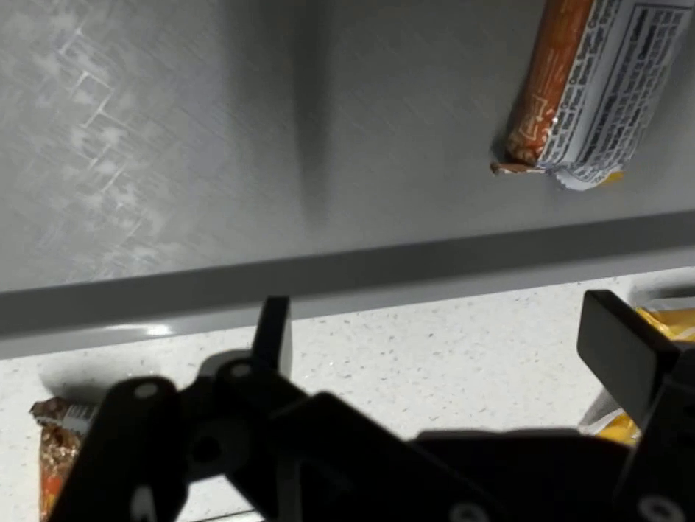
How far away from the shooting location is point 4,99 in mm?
160

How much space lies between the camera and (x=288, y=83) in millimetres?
175

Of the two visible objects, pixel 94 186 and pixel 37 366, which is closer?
pixel 94 186

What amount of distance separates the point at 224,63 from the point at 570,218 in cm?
15.6

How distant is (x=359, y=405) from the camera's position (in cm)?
28.7

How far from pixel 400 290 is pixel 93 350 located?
13.4cm

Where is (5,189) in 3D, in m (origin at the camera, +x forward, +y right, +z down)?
(0.177, -0.114, -0.024)

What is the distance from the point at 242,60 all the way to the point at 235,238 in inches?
2.65

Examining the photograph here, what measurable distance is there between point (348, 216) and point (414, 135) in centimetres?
4.0

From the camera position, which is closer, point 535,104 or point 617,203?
point 535,104

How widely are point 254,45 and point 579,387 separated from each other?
262 millimetres

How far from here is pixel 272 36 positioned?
0.540 feet

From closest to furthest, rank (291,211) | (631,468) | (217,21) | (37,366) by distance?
(631,468) < (217,21) < (291,211) < (37,366)

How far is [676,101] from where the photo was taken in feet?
0.683

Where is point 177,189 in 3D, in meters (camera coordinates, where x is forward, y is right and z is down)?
(0.189, -0.061, -0.025)

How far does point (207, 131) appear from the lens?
0.179 m

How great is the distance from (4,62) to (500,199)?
0.178 m

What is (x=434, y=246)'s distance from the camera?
0.739 feet

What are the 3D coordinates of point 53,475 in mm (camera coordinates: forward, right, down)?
(237, -130, 95)

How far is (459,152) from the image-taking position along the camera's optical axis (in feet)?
0.667

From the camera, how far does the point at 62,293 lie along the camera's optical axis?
0.664 feet

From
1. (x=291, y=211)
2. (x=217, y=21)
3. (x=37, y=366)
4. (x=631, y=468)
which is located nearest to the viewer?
(x=631, y=468)

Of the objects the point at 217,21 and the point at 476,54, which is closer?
the point at 217,21
